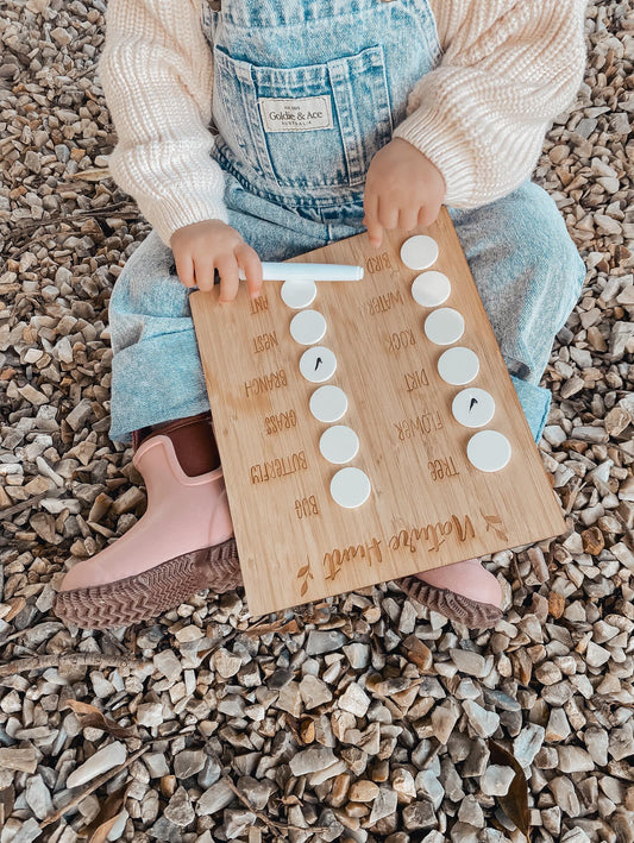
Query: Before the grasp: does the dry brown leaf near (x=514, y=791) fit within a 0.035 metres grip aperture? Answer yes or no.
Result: Yes.
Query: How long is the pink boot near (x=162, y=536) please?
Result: About 0.180 metres, I think.
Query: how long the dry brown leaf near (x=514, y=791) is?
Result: Roughly 0.080 metres at its longest.
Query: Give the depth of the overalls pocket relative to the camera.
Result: Approximately 0.858 metres.
